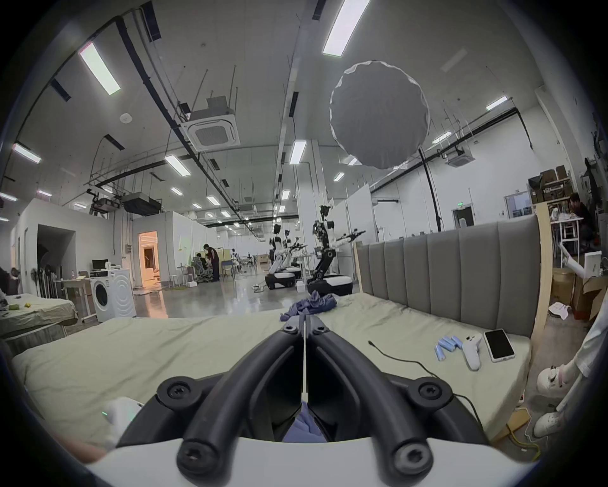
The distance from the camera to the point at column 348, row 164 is 8.43 m.
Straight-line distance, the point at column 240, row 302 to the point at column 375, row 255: 3.00 m.
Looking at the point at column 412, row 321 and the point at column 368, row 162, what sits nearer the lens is the point at column 412, row 321.
